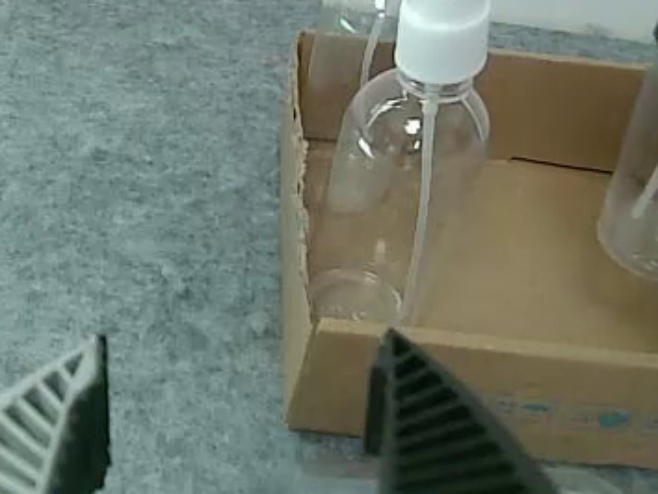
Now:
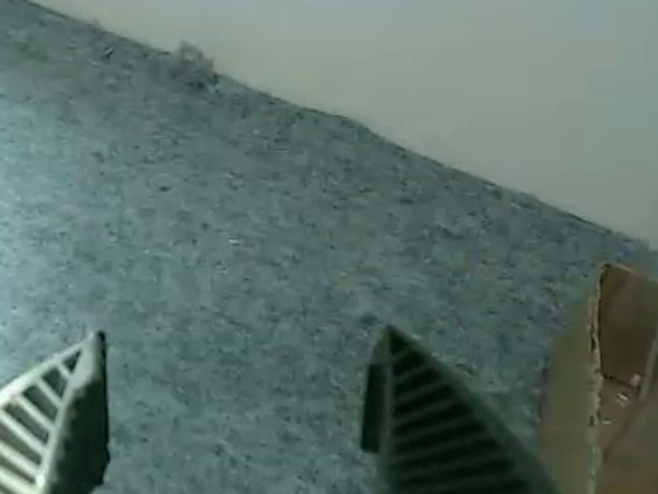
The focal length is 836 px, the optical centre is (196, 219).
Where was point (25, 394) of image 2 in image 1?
on the gripper
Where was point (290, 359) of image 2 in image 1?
[24, 218]
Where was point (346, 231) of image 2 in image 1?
[64, 73]
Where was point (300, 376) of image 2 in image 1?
[37, 232]
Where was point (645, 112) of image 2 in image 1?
out of view
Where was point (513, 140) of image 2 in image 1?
out of view
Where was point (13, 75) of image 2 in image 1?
out of view
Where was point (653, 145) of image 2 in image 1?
out of view
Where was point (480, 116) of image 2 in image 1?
out of view
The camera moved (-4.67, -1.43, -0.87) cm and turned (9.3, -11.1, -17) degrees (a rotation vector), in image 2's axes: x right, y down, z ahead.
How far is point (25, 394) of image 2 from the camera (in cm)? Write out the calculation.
In image 1: it moves with the camera, so can't triangulate
Depth ~ 11.1 cm
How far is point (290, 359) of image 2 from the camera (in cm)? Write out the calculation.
In image 1: (24, 218)
Lens distortion: small
With the camera's turn undone = (24, 218) rotated by (-9.3, 11.1, 17) degrees = (173, 326)
Disparity in x = 173 - 290 = -117 px
Pixels from centre = 173 - 196 = -23 px
Depth = (focal length * move right - pixels from centre * move ahead) / disparity = (836 * (-4.67) - (-23) * (-0.87)) / (-117) = (-3904.12 - 20.01) / (-117) = -3924.13 / (-117) = 33.5 cm
